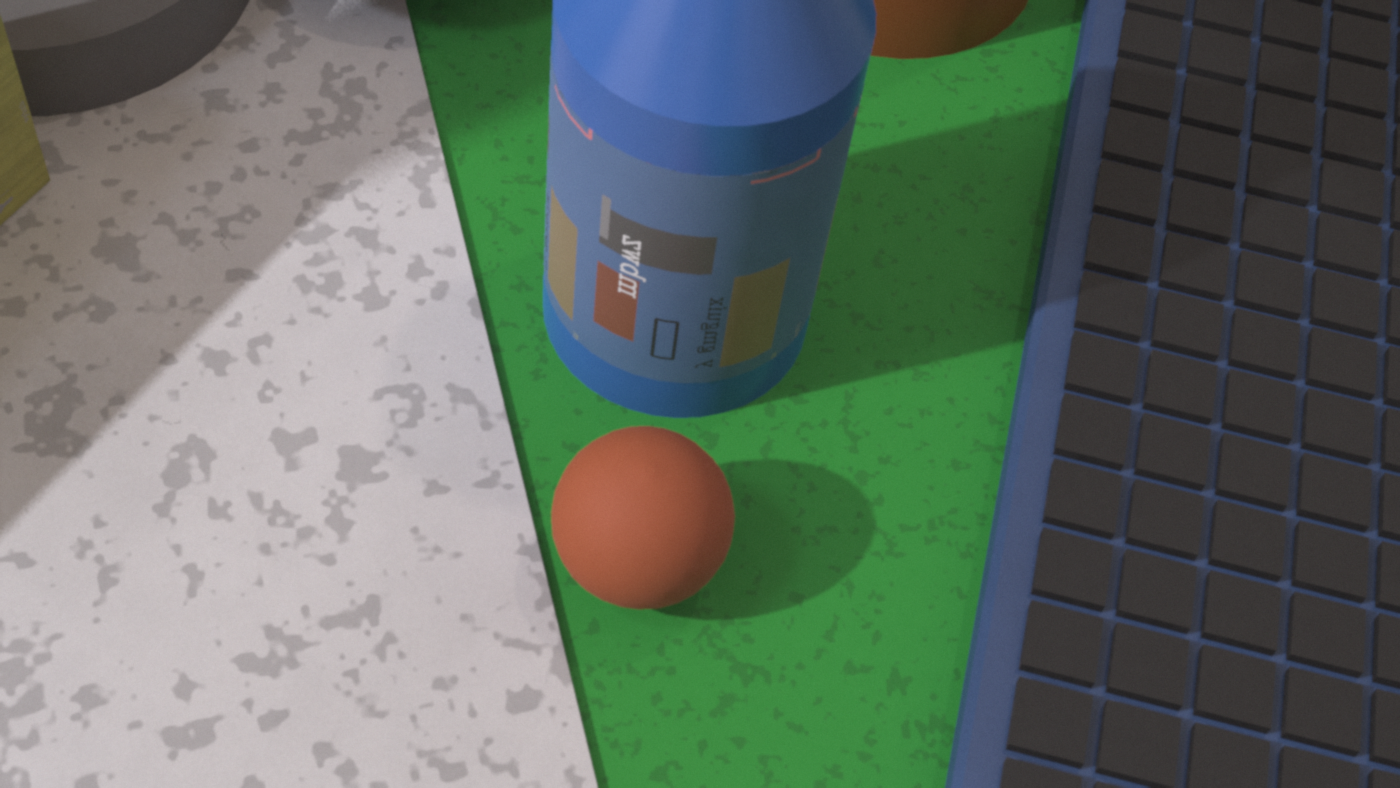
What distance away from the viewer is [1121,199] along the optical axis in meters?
0.475

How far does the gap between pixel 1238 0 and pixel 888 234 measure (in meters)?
0.127

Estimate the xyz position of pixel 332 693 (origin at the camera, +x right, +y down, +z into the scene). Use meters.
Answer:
(-0.078, 0.064, 0.397)

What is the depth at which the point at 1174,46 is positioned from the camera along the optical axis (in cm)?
50.8

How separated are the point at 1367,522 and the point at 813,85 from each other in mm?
170

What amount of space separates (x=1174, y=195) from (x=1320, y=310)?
0.047 m

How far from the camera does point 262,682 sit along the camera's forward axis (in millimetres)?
397

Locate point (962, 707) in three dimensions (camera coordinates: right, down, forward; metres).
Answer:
(0.056, 0.067, 0.402)

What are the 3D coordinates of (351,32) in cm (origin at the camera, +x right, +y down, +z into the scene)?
(-9.4, -9.7, 50.4)

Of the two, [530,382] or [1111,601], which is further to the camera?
[530,382]

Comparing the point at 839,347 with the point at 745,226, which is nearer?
the point at 745,226

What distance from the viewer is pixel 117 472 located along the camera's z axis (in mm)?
422

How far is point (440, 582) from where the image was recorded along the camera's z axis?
0.414 meters

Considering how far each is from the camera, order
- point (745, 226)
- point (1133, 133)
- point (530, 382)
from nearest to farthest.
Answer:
point (745, 226) < point (530, 382) < point (1133, 133)

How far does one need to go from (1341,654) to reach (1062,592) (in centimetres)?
6.2

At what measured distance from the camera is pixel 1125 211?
1.553ft

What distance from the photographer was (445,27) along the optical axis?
0.511m

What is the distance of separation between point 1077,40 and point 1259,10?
1.99 inches

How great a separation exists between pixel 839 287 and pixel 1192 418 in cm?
9.3

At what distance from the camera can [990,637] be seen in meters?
0.405

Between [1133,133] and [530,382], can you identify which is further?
[1133,133]

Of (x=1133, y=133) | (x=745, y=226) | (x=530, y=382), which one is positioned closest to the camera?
(x=745, y=226)

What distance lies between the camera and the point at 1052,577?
16.20 inches
